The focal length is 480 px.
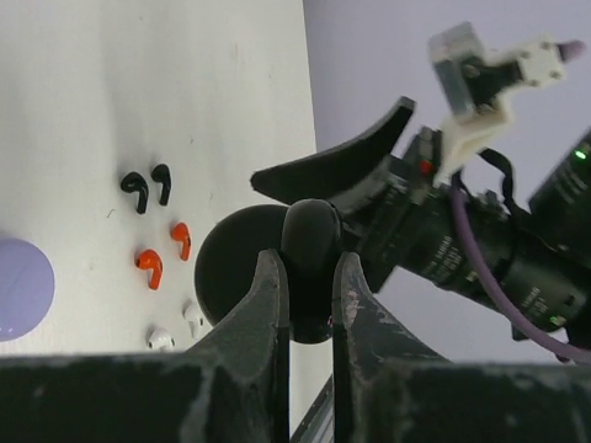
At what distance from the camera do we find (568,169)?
23.2cm

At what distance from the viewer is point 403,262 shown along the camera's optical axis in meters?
0.265

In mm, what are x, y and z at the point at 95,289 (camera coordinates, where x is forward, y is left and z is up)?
(311, 126, -43)

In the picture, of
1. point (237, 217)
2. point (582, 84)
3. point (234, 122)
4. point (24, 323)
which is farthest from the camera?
point (582, 84)

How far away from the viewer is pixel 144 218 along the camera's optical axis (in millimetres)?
362

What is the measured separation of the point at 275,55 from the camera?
0.639 metres

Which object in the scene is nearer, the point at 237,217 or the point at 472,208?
the point at 237,217

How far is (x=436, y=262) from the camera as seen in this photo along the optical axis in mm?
260

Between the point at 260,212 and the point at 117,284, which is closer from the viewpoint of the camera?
the point at 260,212

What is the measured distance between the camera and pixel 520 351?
778mm

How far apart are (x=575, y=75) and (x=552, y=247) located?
0.596m

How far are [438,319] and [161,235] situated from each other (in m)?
0.586

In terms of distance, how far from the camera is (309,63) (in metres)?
0.849

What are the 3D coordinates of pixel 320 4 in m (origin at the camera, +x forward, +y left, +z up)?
(0.831, -0.045, 0.386)

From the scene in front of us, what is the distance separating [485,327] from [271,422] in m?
0.810

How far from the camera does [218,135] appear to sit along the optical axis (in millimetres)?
476

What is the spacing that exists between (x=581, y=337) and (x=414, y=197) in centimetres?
13.7

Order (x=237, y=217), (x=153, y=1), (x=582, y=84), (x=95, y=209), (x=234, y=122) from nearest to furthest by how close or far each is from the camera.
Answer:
1. (x=237, y=217)
2. (x=95, y=209)
3. (x=153, y=1)
4. (x=234, y=122)
5. (x=582, y=84)

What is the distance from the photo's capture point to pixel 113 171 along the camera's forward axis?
0.332 metres

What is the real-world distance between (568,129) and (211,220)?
586 millimetres

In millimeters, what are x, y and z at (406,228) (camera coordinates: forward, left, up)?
(244, -57, -3)

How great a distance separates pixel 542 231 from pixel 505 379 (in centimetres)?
24.3

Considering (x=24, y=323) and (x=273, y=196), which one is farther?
(x=273, y=196)
